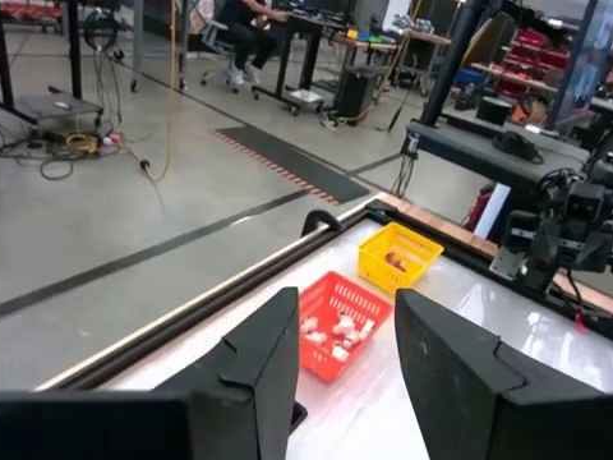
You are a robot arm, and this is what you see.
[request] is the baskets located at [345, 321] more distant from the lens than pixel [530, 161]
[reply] No.
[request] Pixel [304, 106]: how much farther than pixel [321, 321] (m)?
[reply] 4.03
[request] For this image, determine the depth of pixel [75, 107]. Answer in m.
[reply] 3.02
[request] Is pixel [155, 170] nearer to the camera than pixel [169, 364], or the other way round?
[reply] pixel [169, 364]
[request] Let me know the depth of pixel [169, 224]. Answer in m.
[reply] 2.29
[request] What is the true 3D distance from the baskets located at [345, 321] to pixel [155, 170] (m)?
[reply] 2.50
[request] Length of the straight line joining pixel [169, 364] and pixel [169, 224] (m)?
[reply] 1.90
